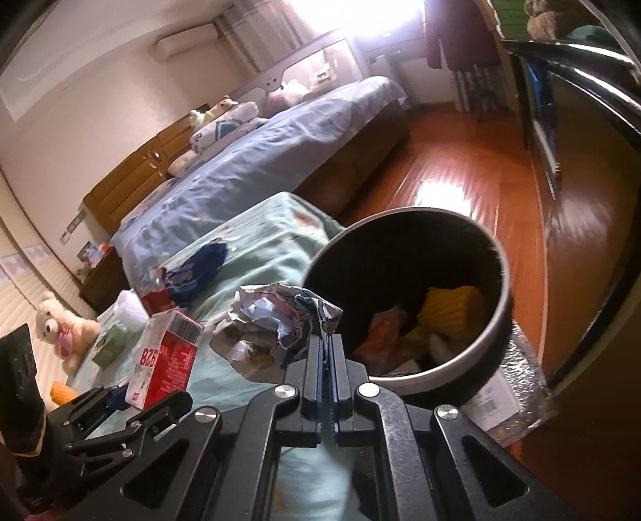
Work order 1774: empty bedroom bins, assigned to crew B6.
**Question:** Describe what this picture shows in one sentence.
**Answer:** A black gripper holds a crumpled silvery wrapper beside a dark round bin, with a patterned pale green cloth, a red and white box, a small teddy bear and a bed with blue bedding in view.

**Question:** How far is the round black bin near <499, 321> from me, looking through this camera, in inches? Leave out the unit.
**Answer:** 6

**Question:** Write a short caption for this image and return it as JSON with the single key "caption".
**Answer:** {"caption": "A gripper holding a crumpled wrapper next to a bin in a bedroom"}

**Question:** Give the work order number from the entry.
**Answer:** 1774

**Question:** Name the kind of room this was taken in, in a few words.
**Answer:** A bedroom

